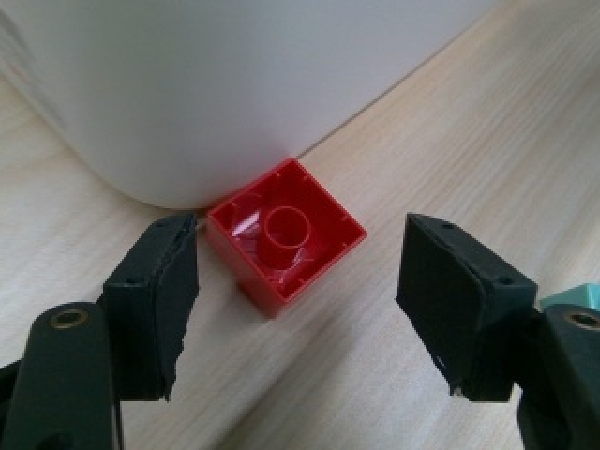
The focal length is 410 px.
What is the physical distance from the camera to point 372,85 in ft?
0.450

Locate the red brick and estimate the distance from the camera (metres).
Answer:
(287, 233), 0.116 metres

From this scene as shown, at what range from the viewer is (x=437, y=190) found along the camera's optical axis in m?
0.154

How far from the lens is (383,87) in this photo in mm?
151

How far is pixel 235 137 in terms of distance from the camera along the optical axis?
0.303ft

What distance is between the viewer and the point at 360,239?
112 millimetres

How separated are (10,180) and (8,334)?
0.161 feet

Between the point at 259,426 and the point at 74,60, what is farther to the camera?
the point at 259,426

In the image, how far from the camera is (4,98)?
0.438 ft

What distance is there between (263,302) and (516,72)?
162 millimetres

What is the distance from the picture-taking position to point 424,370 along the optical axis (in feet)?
0.403

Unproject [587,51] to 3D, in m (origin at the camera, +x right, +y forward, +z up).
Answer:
(0.140, 0.209, 0.085)

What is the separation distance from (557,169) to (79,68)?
174 mm

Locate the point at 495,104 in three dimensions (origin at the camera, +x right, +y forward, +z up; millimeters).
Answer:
(83, 180, 52)

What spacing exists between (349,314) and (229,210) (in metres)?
0.049

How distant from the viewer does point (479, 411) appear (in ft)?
0.399

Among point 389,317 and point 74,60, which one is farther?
point 389,317
